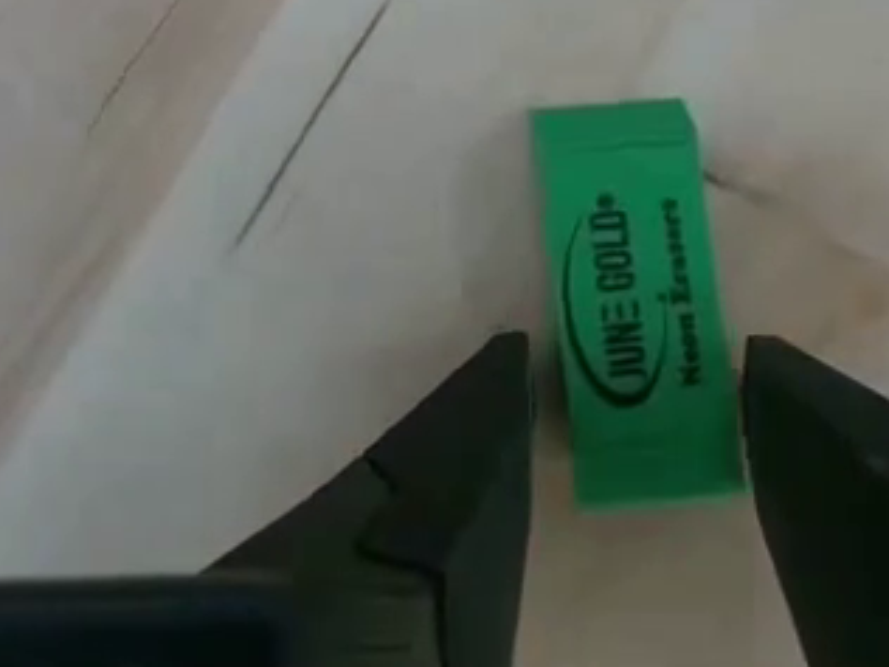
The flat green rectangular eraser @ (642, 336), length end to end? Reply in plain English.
About 4.6cm, I think.

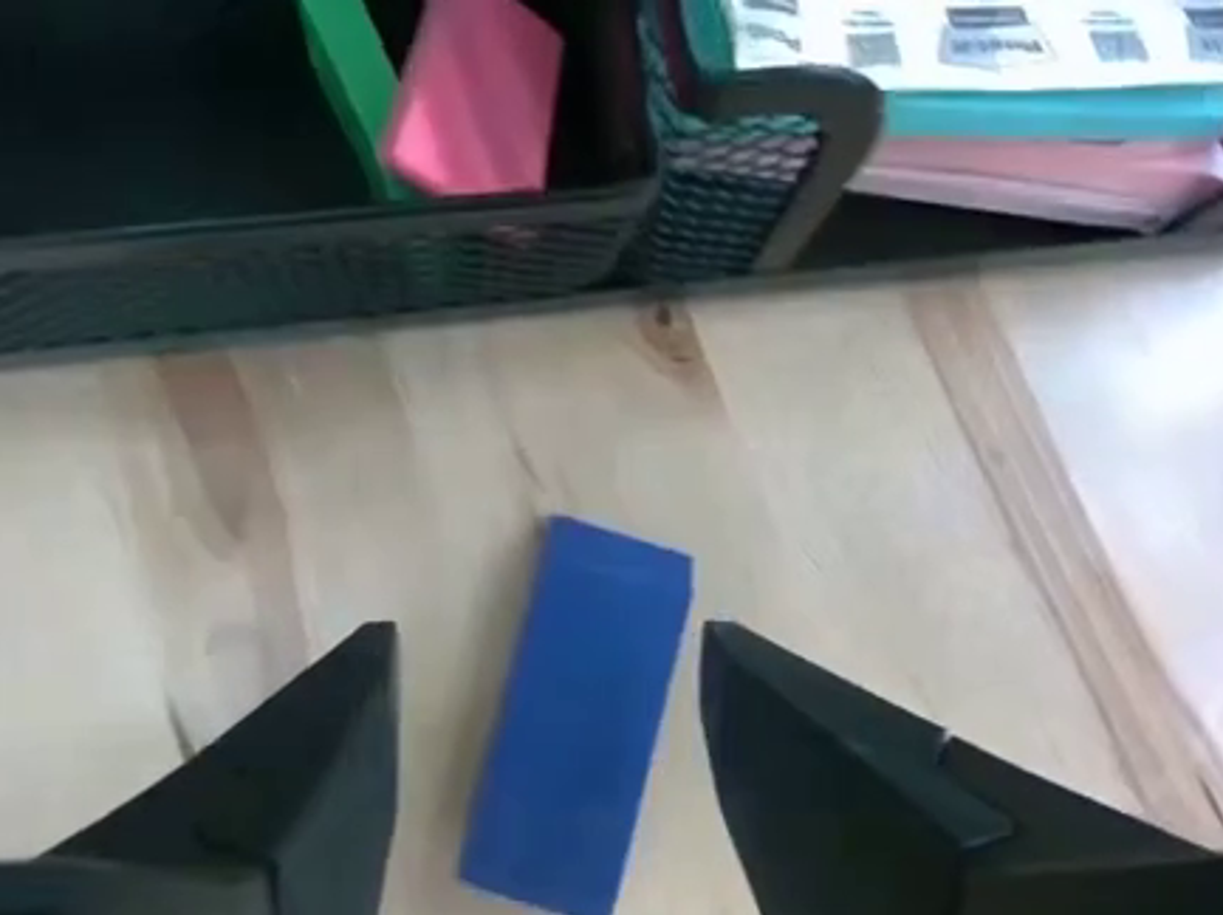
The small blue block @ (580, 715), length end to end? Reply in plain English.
About 4.8cm, I think.

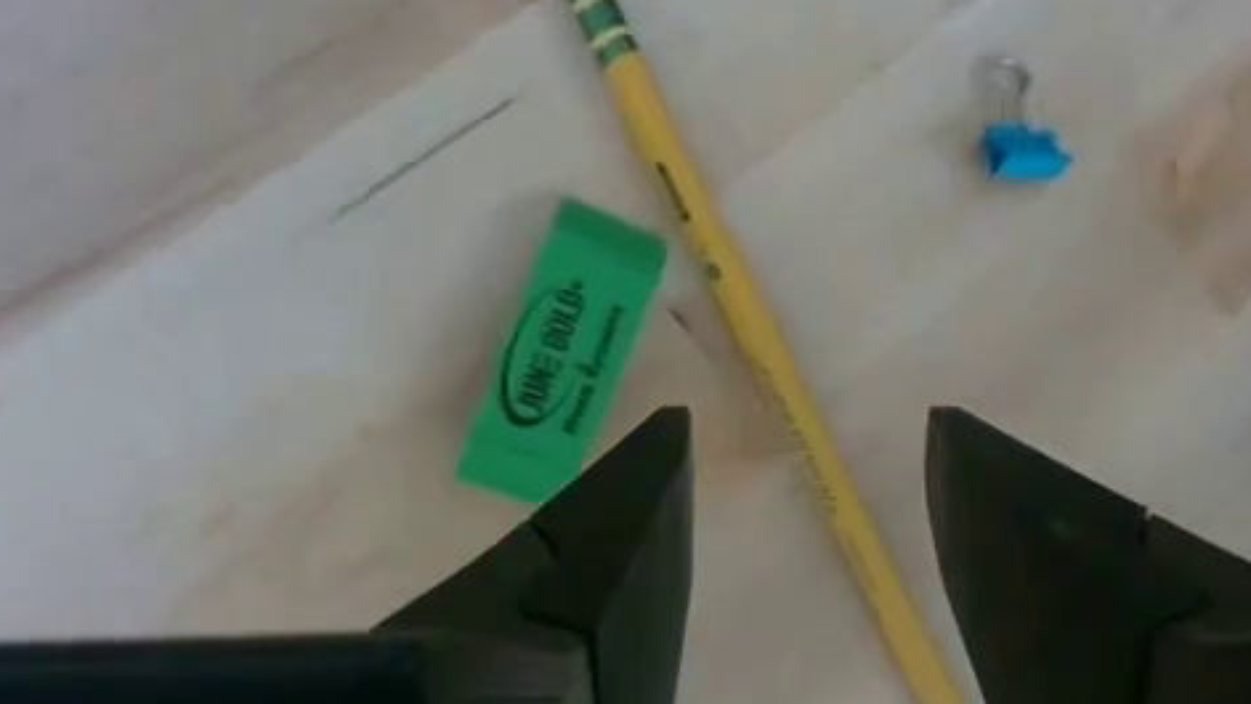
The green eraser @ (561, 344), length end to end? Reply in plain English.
About 4.8cm, I think.

